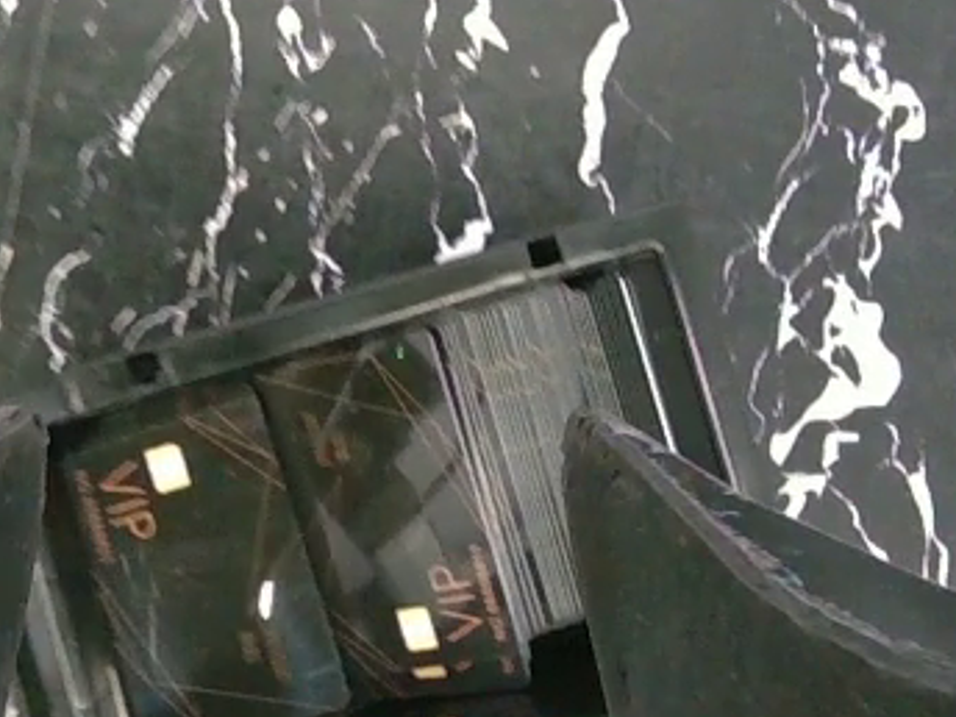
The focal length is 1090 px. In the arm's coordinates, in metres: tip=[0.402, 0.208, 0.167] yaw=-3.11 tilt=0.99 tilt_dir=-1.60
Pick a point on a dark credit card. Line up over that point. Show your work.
Dark credit card: at (176, 484)
Going straight down, the gripper lands at: (267, 439)
Offset right in the image ≈ -0.023 m
Offset up in the image ≈ -0.011 m
Image right, in the arm's axes = (cos(yaw), sin(yaw)) = (cos(-3.11), sin(-3.11)) = (-1.000, -0.032)
Image up, in the arm's axes = (-sin(yaw), cos(yaw)) = (0.032, -1.000)
Move = offset right × image right + offset up × image up = -0.023 × (-1.000, -0.032) + (-0.011) × (0.032, -1.000) = (0.023, 0.012) m
New position = tip + move = (0.402, 0.208) + (0.023, 0.012) = (0.425, 0.220) m
Length of the move = √(0.023² + 0.012²) = 0.026 m
Lined up already (within 0.02 m)? 0.026 ≥ 0.02, so no
